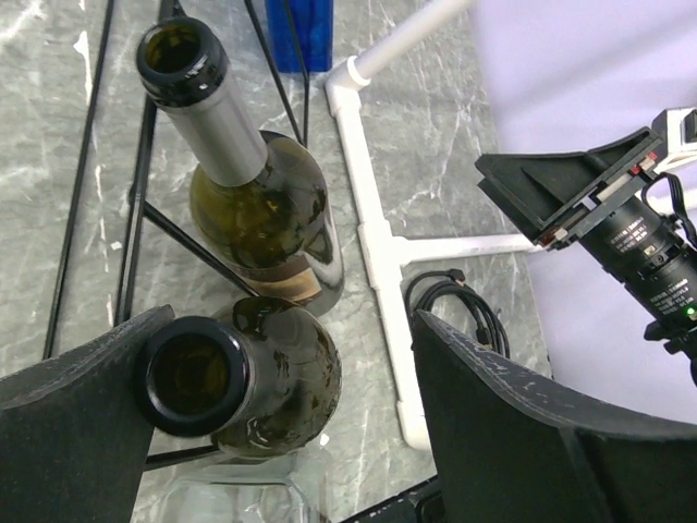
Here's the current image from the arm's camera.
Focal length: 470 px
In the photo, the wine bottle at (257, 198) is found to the left of the gripper.
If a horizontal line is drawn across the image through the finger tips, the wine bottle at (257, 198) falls above it.
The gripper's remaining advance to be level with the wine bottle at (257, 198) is 8 centimeters.
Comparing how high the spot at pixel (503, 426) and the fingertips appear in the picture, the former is lower.
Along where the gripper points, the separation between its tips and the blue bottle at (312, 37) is 36 centimeters.
